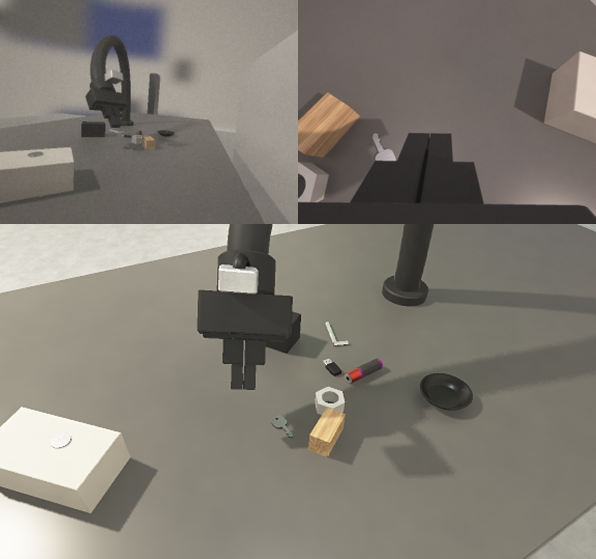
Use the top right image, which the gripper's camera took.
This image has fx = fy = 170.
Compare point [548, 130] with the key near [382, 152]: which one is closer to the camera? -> the key near [382, 152]
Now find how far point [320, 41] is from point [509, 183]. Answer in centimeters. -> 29.7cm
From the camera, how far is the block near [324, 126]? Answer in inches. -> 6.3in
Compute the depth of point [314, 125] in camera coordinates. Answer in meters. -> 0.160m
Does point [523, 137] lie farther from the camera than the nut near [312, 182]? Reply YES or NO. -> YES
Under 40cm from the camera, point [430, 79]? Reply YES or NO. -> YES
